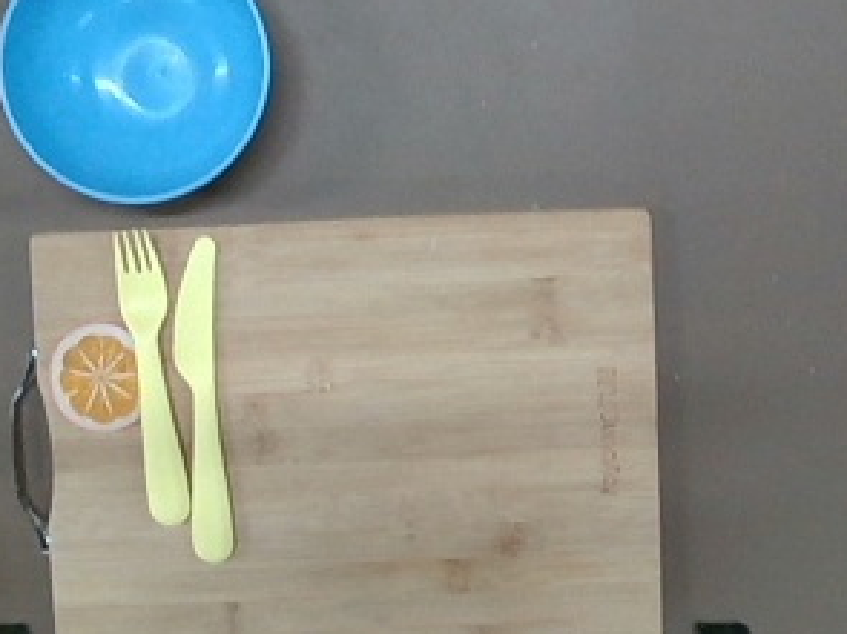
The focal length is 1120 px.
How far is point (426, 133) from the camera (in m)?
0.600
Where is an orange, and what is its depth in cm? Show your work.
Position in the image: (96, 365)
Edges: (93, 325), (93, 428)
Size in pixels = 428 - 325 = 103 px
Real size: about 5.5 cm
Depth = focal length * real size / size in pixels = 1120 * 5.5 / 103 = 59.8 cm
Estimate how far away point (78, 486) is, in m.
0.593
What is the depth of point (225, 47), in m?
0.578
